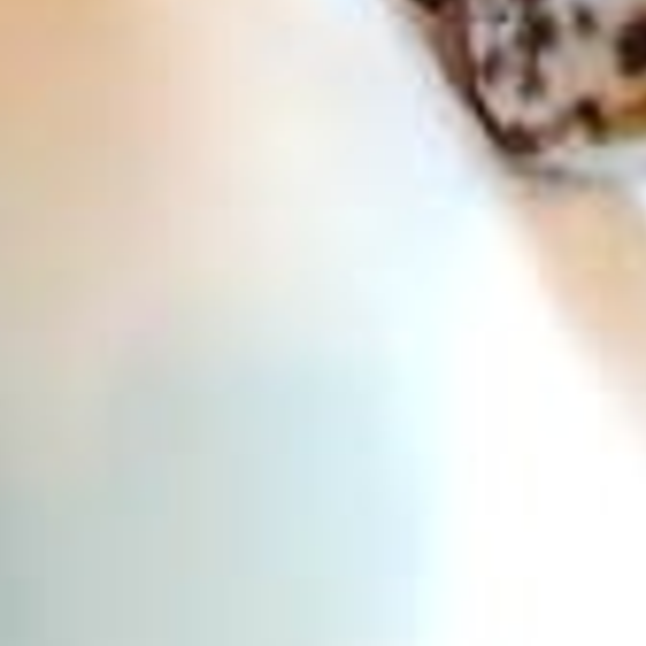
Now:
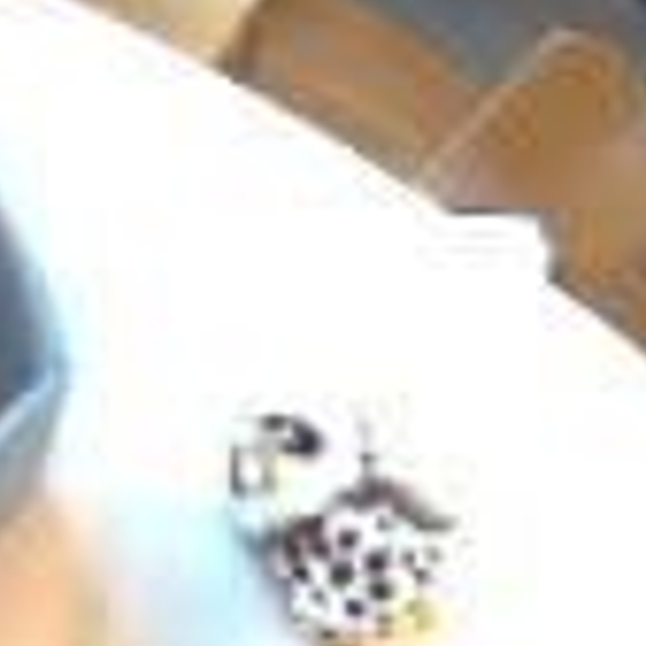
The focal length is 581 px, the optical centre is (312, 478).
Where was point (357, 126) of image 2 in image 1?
hidden
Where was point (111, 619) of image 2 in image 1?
out of view
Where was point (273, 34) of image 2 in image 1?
out of view
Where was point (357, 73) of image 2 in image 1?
out of view
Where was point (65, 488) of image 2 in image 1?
out of view
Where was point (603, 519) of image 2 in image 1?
out of view
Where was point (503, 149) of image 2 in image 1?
out of view
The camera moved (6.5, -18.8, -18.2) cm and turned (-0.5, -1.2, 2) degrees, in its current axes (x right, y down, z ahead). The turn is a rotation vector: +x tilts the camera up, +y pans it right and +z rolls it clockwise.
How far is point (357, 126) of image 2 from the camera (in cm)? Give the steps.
Match in image 1: hidden, so can't triangulate
Depth by eye ≈ 143.4 cm
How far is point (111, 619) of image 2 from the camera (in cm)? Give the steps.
Match in image 1: out of view, so can't triangulate
Depth by eye ≈ 28.5 cm
